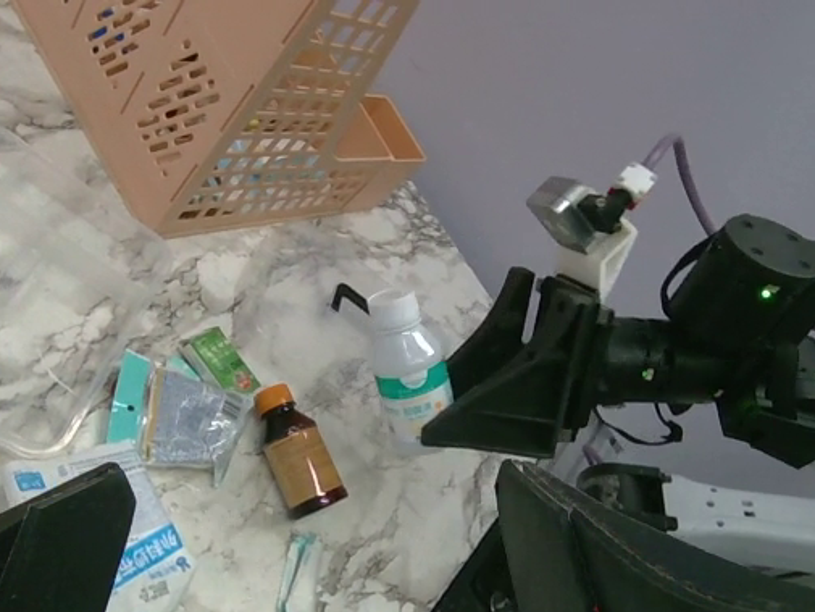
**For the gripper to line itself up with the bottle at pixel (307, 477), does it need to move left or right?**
left

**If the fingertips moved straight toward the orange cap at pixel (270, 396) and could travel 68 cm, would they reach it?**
yes

